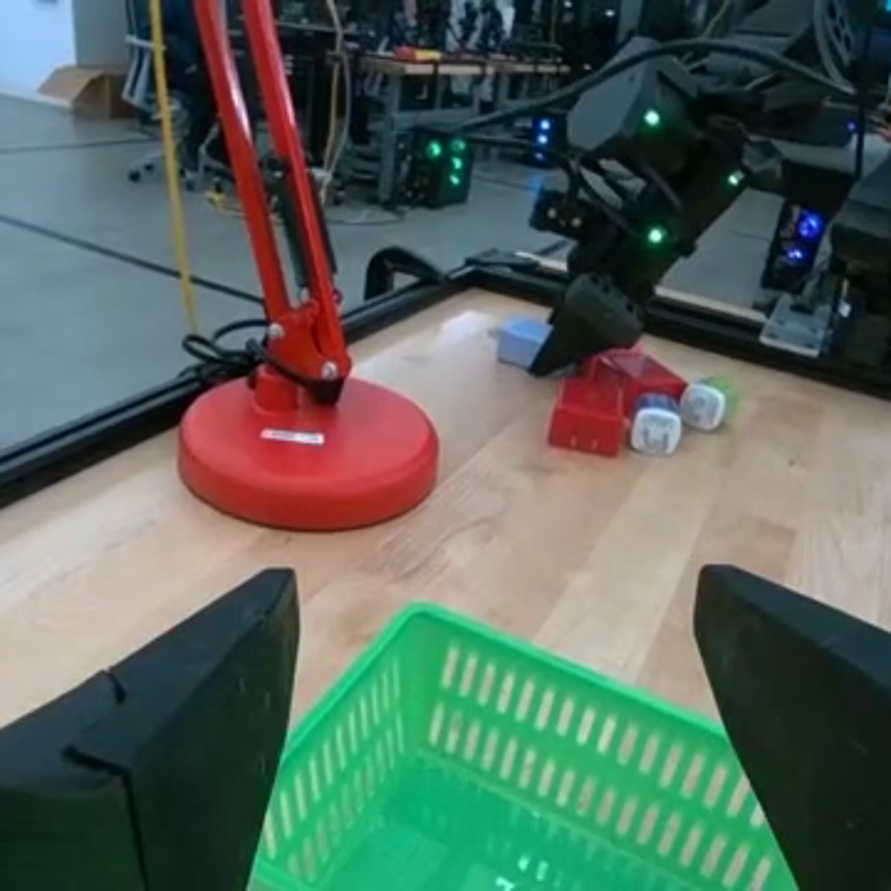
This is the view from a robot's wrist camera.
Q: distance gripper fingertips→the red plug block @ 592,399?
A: approx. 0.423 m
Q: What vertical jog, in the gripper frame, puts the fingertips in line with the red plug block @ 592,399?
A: 0.088 m down
